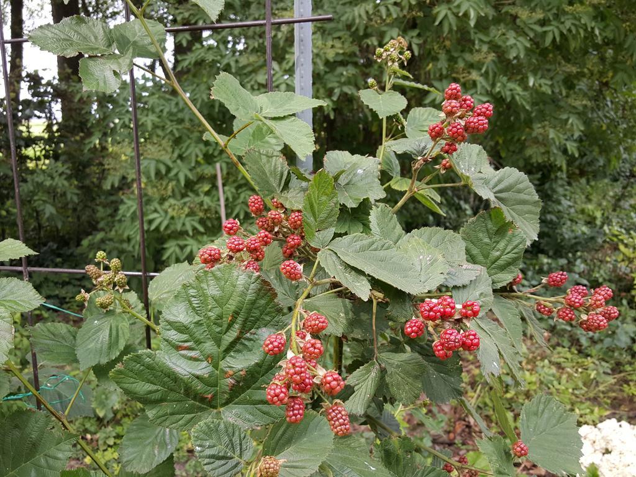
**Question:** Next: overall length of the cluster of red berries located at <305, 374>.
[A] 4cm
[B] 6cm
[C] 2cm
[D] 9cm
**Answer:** [D] 9cm

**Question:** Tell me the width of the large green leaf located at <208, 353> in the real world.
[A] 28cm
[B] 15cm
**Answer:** [B] 15cm

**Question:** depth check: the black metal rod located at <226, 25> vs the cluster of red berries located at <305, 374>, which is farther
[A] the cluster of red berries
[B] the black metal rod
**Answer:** [B] the black metal rod

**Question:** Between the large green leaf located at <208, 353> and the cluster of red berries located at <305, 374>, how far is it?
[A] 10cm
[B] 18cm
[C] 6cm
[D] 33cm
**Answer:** [A] 10cm

